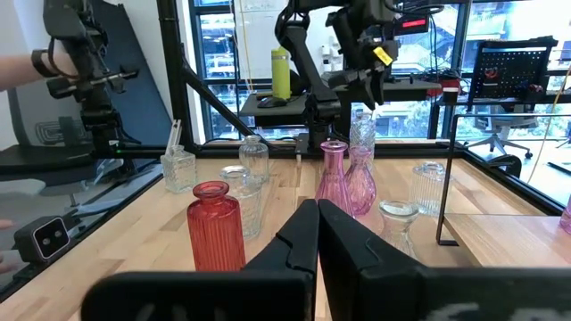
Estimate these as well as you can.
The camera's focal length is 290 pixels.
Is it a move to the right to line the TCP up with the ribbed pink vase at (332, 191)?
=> yes
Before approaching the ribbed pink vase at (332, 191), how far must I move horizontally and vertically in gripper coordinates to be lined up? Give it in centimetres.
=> 4.2 centimetres to the right; 11.6 centimetres down
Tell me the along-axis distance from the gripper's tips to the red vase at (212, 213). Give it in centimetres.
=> 14.3 centimetres
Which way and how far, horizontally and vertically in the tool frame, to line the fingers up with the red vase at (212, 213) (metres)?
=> 0.086 metres to the left; 0.086 metres down
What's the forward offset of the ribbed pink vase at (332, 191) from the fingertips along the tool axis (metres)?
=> 0.250 metres
